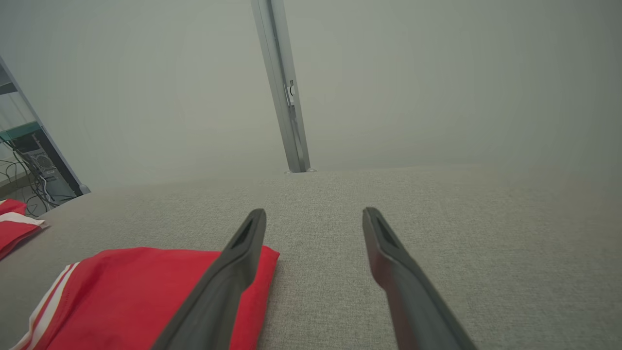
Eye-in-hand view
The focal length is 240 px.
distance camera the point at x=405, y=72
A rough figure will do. 22 inches
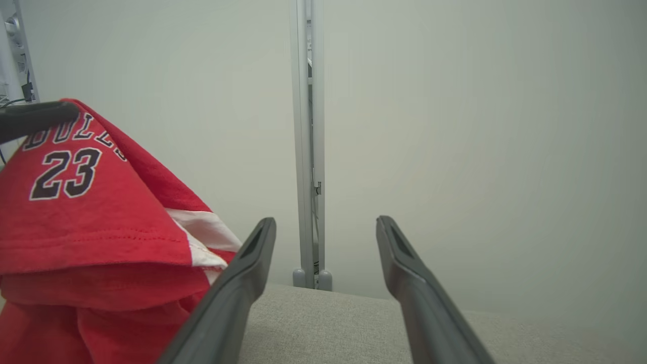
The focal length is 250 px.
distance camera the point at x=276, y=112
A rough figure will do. 25 inches
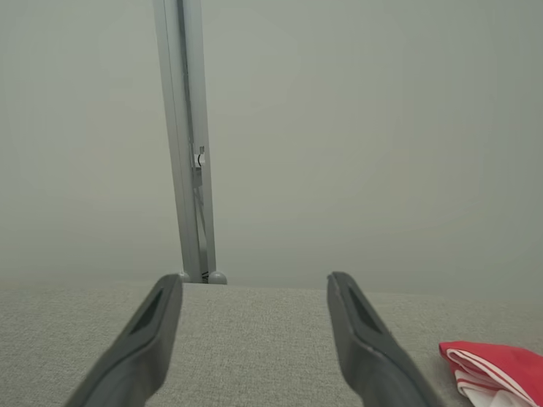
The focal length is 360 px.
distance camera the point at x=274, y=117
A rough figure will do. 26 inches
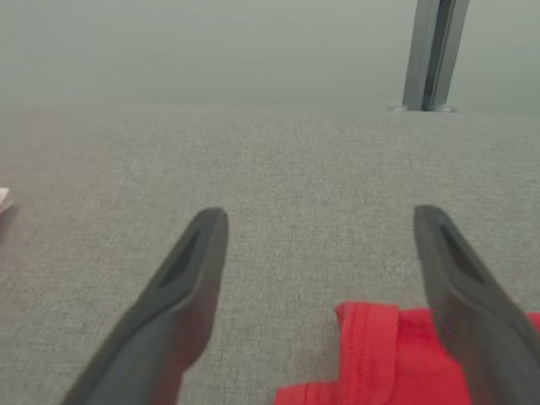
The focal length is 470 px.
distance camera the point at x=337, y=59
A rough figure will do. 26 inches
